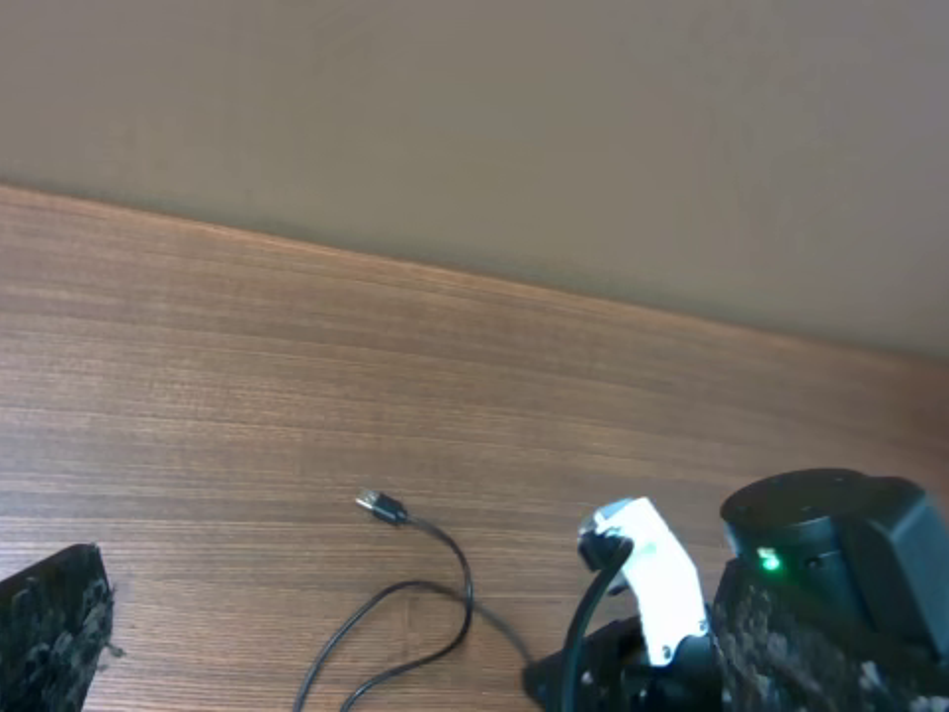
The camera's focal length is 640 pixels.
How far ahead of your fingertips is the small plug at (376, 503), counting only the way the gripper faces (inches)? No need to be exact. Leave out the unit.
11

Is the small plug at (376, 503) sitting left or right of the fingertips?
left

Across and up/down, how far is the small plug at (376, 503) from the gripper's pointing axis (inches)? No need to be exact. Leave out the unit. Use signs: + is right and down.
[-1, 8]

